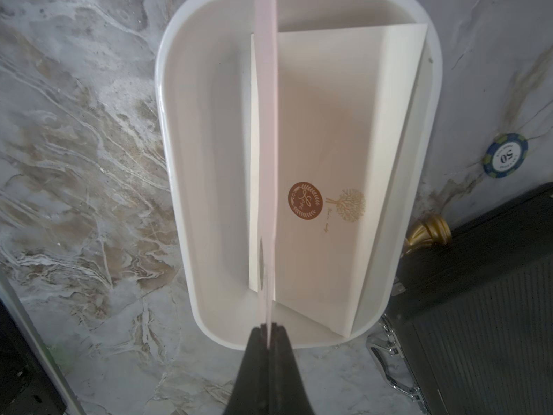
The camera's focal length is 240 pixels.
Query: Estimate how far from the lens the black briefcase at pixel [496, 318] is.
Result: Around 21.6 cm.
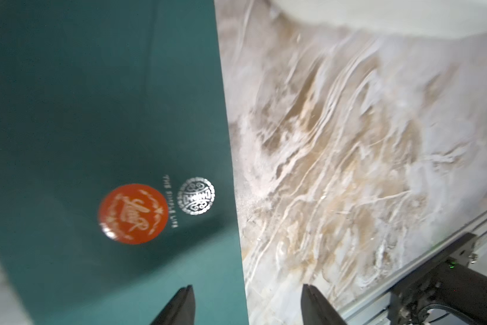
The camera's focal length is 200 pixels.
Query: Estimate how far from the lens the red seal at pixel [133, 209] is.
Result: Around 9.9 cm.
